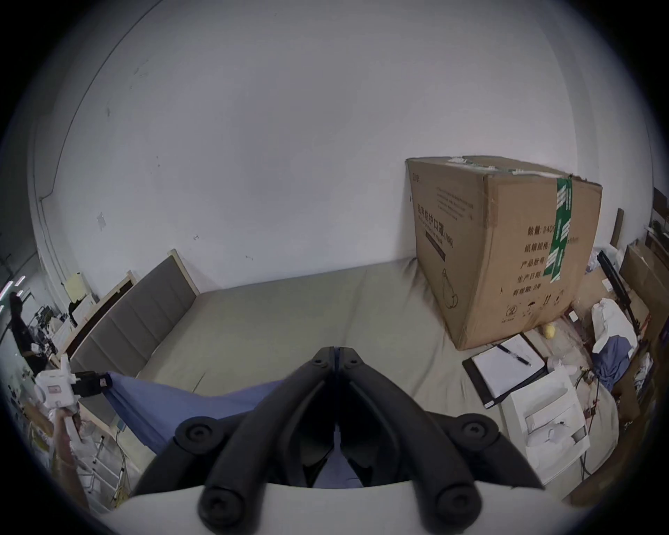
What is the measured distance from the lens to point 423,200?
2.245 feet

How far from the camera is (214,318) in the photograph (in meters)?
0.932

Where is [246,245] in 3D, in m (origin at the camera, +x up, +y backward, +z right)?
(0.130, -1.050, -0.494)

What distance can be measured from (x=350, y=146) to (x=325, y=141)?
0.111m

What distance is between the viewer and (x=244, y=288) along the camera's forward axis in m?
1.142

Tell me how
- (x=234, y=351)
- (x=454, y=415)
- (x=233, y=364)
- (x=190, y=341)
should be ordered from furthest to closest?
(x=190, y=341)
(x=234, y=351)
(x=233, y=364)
(x=454, y=415)

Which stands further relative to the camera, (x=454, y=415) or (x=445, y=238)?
(x=445, y=238)

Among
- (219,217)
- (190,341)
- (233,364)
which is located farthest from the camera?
(219,217)

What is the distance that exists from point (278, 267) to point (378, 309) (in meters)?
0.631

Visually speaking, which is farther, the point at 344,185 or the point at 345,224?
the point at 345,224

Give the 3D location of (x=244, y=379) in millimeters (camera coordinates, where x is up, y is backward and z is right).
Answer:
(-387, -575, -312)

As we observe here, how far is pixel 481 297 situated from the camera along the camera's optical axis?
38.5 cm

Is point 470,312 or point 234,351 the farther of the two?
point 234,351

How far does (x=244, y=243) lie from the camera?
1047mm

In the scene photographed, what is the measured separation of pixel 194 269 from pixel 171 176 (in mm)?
659

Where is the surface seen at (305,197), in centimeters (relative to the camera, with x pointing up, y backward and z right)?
(33.2, -89.0, -13.7)

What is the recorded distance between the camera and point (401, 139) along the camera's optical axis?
706mm

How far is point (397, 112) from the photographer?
64.0cm

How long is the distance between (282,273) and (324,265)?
25.7 centimetres

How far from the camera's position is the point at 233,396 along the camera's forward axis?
515mm

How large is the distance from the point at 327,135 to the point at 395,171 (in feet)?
1.108

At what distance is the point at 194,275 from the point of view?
121.1cm

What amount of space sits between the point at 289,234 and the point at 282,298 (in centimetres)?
32.6
